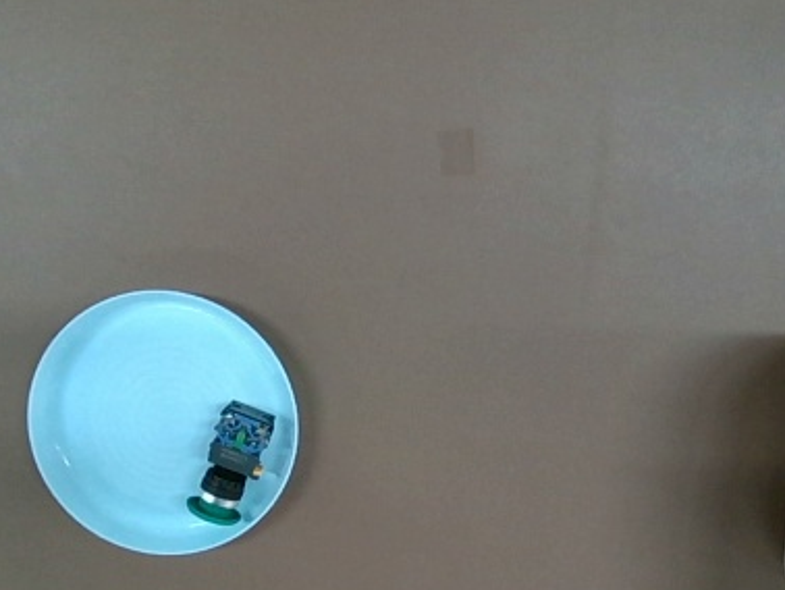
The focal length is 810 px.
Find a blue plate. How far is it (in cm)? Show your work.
Position in the image: (136, 379)
Endpoints: (28, 422), (298, 422)
Size in the image = 298 - 28 = 270 px
Physical size ≈ 18.3 cm
Depth = focal length × physical size / size in the image = 810 × 18.3 / 270 = 54.9 cm
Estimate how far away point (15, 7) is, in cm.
51.8
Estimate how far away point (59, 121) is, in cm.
52.8
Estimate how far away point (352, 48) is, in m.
0.518
